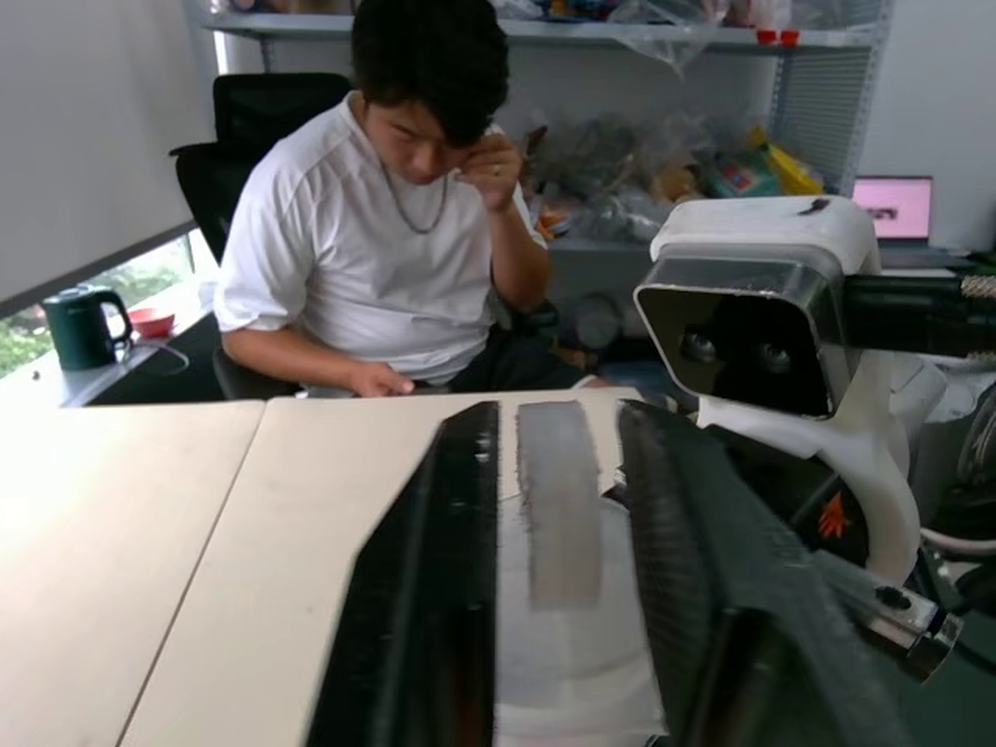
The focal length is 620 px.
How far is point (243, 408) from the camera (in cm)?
59.9
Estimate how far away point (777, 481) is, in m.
0.141
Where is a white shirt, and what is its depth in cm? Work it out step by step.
Pixel: (322, 257)
Endpoints: (239, 205), (488, 265)
Size in the image = √((488 − 239)² + (265 − 205)²) = 256 px
Real size ≈ 39.2 cm
Depth = focal length × real size ÷ size in the image = 620 × 39.2 ÷ 256 = 94.9 cm
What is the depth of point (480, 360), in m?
1.093
